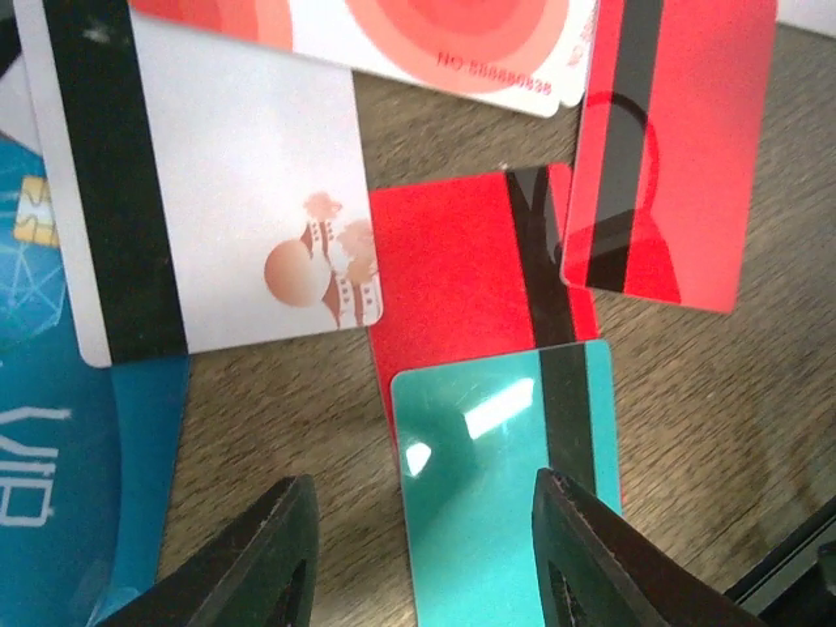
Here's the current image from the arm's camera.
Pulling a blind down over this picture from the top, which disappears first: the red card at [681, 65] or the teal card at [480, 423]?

the red card

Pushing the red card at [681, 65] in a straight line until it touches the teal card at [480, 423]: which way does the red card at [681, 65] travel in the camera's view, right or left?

left

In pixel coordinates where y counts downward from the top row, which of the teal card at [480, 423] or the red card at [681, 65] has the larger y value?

the teal card

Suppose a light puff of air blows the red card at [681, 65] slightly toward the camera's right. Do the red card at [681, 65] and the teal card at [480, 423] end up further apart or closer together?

further apart

